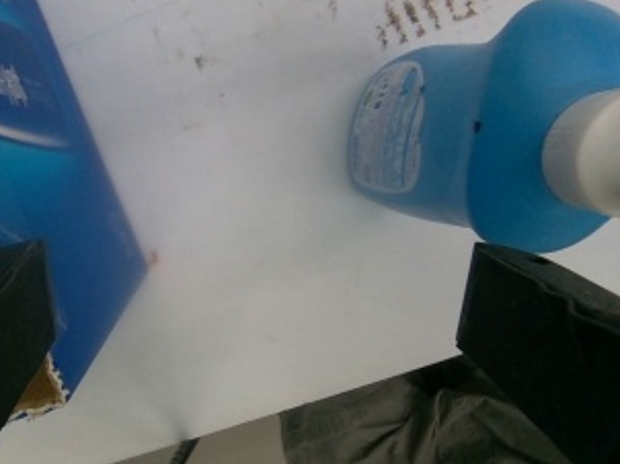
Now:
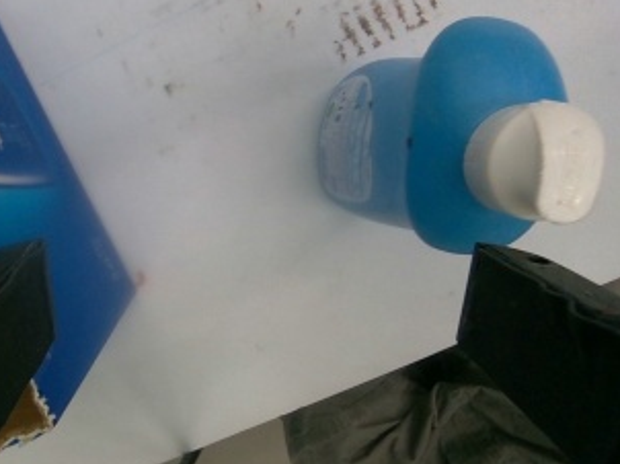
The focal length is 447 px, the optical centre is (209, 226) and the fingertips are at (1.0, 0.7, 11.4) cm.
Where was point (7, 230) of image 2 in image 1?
[27, 190]
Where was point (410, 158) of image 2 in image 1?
[476, 144]
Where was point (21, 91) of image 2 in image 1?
[46, 50]
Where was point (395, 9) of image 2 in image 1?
out of view
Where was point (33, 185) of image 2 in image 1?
[54, 148]
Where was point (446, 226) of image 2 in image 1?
[509, 221]
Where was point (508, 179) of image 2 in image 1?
[601, 169]
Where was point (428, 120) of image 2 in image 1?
[501, 103]
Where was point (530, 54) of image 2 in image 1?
out of view
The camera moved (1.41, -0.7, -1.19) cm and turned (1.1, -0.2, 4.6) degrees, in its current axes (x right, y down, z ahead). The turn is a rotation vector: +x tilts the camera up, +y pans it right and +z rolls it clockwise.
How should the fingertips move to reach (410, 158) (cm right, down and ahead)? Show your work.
In image 1: (476, 144)
Lens distortion: small
Without the rotation = (476, 144) rotated by (-1.1, 0.2, -4.6) degrees = (470, 132)
Parallax in x = 470 − 410 = 60 px
Pixels from centre = 470 − 209 = 261 px
Depth = (focal length × move right − pixels from centre × move ahead) / parallax = (447 × 1.41 − 261 × (-1.19)) / 60 = (630.27 − (-310.59)) / 60 = 940.86 / 60 = 15.7 cm
Right of the camera = (x − centre x) × depth / focal length = (410 − 209) × 15.7 / 447 = 7.1 cm
Down from the camera = (y − centre y) × depth / focal length = (158 − 226) × 15.7 / 447 = -2.4 cm
From the fingertips = (right, down, depth) − fingertips = (7.1, -2.4, 15.7) − (1.0, 0.7, 11.4) = (6.1, -3.1, 4.3) cm
Between the fingers? no
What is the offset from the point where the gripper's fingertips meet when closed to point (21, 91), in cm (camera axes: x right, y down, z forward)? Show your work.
In image 1: (46, 50)
Lens distortion: small
Without the rotation = (46, 50) rotated by (-1.1, 0.2, -4.6) degrees = (36, 73)
Parallax in y = 73 − 91 = -18 px
Pixels from centre = 73 − 226 = -153 px
Depth = (focal length × move down − pixels from centre × move ahead) / parallax = (447 × (-0.7) − (-153) × (-1.19)) / (-18) = (-312.9 − 182.07) / (-18) = -494.97 / (-18) = 27.5 cm
Right of the camera ≈ -11.7 cm
Down from the camera ≈ -8.4 cm
From the fingertips = (right, down, depth) − fingertips = (-11.7, -8.4, 27.5) − (1.0, 0.7, 11.4) = (-12.7, -9.1, 16.1) cm
Between the fingers? no
